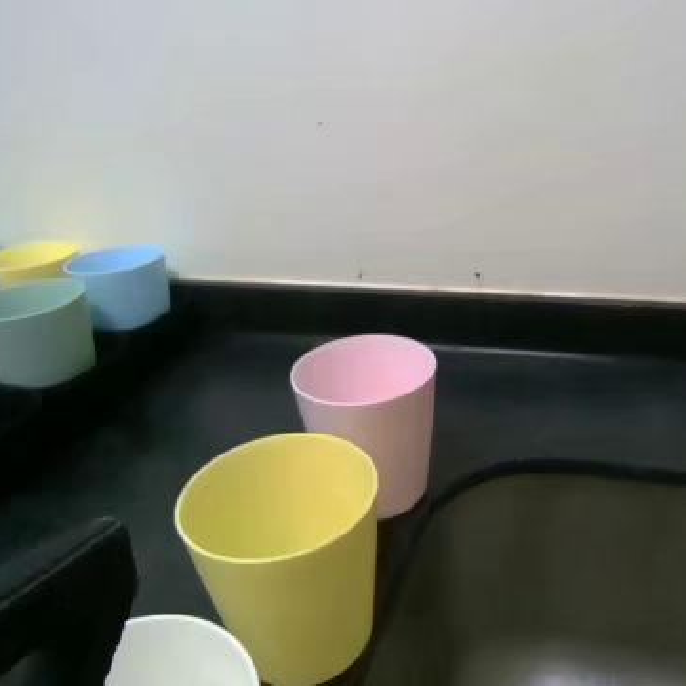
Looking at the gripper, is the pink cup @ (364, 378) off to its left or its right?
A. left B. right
A
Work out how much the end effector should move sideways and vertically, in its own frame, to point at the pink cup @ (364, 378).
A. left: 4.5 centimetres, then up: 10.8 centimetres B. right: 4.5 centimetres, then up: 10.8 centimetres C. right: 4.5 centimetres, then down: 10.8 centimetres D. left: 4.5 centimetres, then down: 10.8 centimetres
D
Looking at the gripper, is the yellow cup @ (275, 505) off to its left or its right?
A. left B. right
A
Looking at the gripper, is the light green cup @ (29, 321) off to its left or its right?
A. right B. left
B
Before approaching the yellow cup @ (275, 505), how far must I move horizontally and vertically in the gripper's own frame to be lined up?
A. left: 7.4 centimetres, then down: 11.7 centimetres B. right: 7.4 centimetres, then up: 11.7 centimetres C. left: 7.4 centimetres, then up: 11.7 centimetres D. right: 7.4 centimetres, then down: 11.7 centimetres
A
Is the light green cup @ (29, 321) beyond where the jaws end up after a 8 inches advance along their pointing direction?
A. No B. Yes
B
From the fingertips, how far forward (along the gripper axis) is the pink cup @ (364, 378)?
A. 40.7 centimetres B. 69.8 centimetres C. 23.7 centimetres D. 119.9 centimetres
C
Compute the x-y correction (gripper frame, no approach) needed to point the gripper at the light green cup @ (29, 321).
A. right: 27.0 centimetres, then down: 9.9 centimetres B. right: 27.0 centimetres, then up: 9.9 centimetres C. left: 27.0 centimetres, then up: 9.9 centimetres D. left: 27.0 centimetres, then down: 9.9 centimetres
D
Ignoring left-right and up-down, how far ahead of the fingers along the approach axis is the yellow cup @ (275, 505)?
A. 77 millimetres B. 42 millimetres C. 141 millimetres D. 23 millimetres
C
